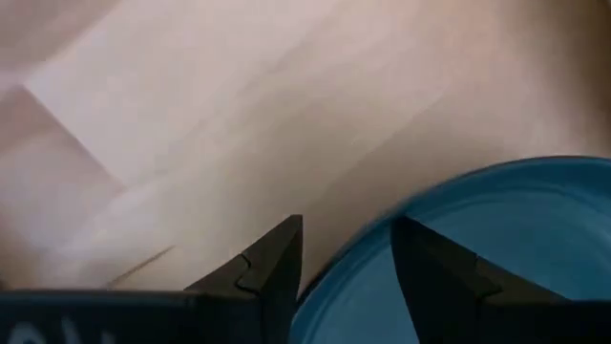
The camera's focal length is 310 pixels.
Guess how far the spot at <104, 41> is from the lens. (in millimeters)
103 millimeters.

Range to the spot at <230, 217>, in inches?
4.7 inches.

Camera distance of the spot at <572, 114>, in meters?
0.131 meters.

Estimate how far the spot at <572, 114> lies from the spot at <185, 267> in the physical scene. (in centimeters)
17.3 centimeters.

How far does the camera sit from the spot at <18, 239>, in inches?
4.4 inches.

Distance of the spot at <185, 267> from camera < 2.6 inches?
No.

